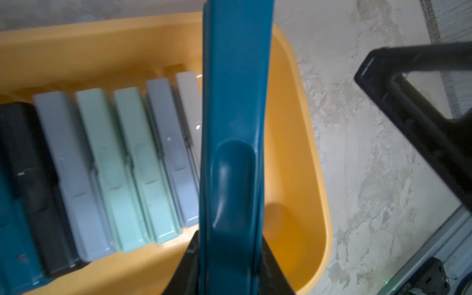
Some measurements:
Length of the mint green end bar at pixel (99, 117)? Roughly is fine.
13 centimetres
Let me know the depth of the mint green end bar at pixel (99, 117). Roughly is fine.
14 centimetres
